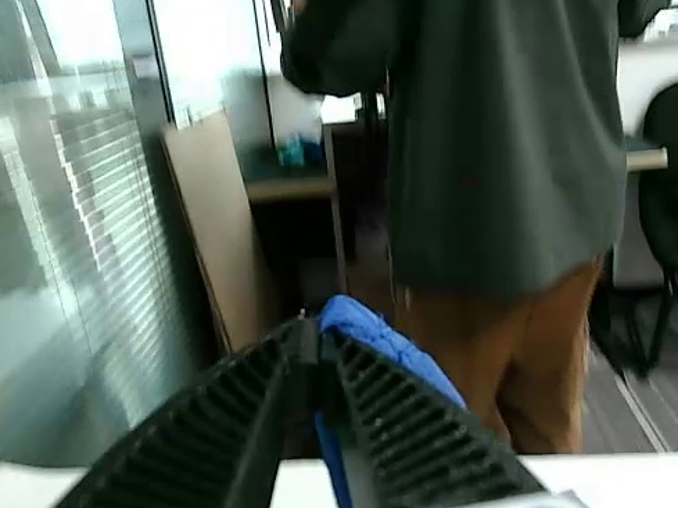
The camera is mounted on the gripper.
Out of the spot at 336,132 and the spot at 182,170, which one is the farther away? the spot at 336,132
Out of the spot at 650,175 and the spot at 82,98, which one is the farther away? the spot at 650,175
Out of the spot at 146,485 and the spot at 277,172, which one is the farther away? the spot at 277,172
From where this photo was taken, how far away is the spot at 512,317, in meters? 1.06 m
Distance between the spot at 336,132 and the spot at 182,170 please
In meters, please. 0.59 m
Please compute the straight-line distance between the spot at 277,172 and the spot at 650,175. In meters, please. 1.20 m
